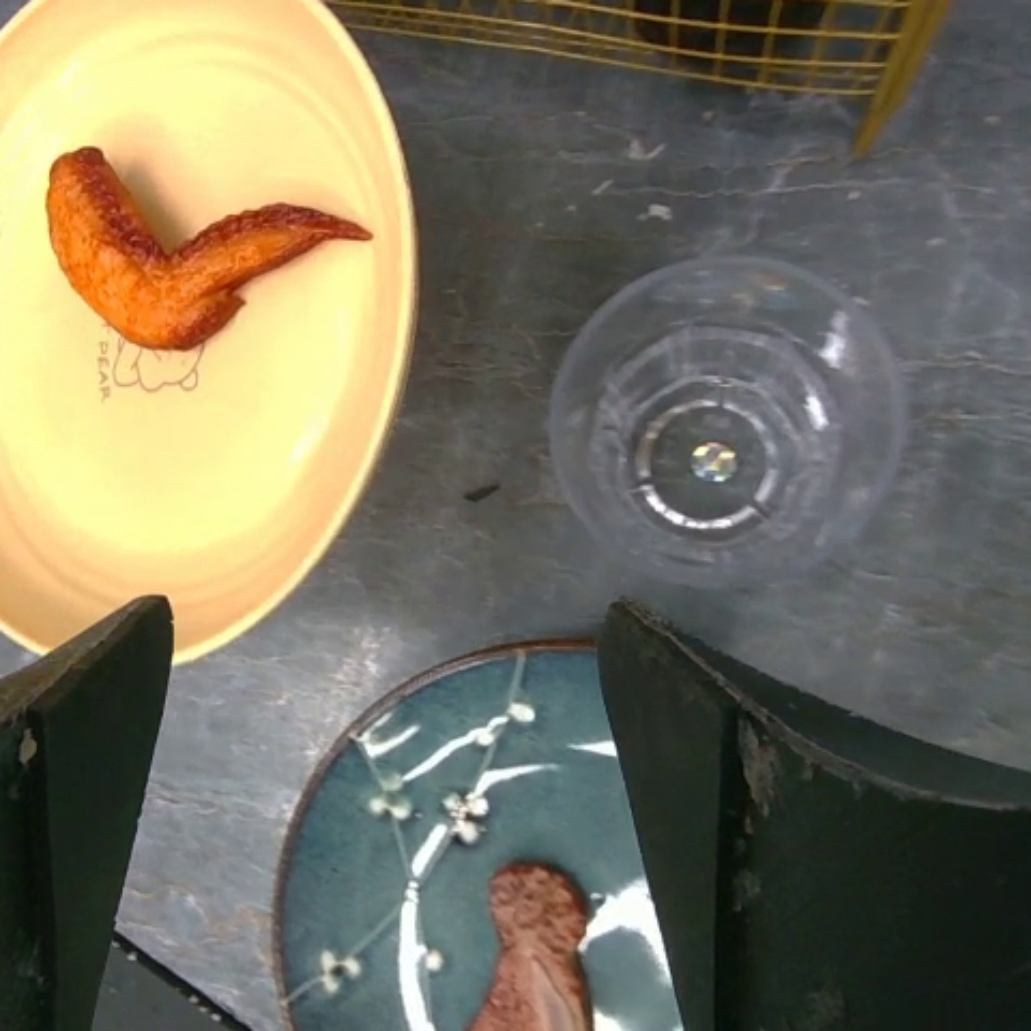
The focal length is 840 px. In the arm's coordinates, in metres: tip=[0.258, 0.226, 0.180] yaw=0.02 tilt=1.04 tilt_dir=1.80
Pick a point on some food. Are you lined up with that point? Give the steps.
Food: at (166, 299)
Where the gripper would land if lowered straight down: (537, 616)
Error right in the picture ≈ -0.081 m
Error up in the picture ≈ 0.088 m
Picture right, in the arm's axes = (cos(yaw), sin(yaw)) = (cos(0.02), sin(0.02)) = (1.000, 0.020)
Picture up, in the arm's axes = (-sin(yaw), cos(yaw)) = (-0.020, 1.000)
Move = error right × picture right + error up × picture up = -0.081 × (1.000, 0.020) + 0.088 × (-0.020, 1.000) = (-0.083, 0.086) m
New position = tip + move = (0.258, 0.226) + (-0.083, 0.086) = (0.175, 0.312) m
Distance to move = √((-0.083)² + 0.086²) = 0.120 m
Lined up (within 0.02 m)? 0.120 ≥ 0.02, so no
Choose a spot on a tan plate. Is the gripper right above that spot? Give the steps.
Tan plate: at (89, 471)
Where the gripper would land if lowered straight down: (537, 616)
Error right in the picture ≈ -0.128 m
Error up in the picture ≈ 0.048 m
Picture right, in the arm's axes = (cos(yaw), sin(yaw)) = (cos(0.02), sin(0.02)) = (1.000, 0.020)
Picture up, in the arm's axes = (-sin(yaw), cos(yaw)) = (-0.020, 1.000)
Move = error right × picture right + error up × picture up = -0.128 × (1.000, 0.020) + 0.048 × (-0.020, 1.000) = (-0.129, 0.045) m
New position = tip + move = (0.258, 0.226) + (-0.129, 0.045) = (0.129, 0.271) m
Distance to move = √((-0.129)² + 0.045²) = 0.137 m
Lined up (within 0.02 m)? 0.137 ≥ 0.02, so no
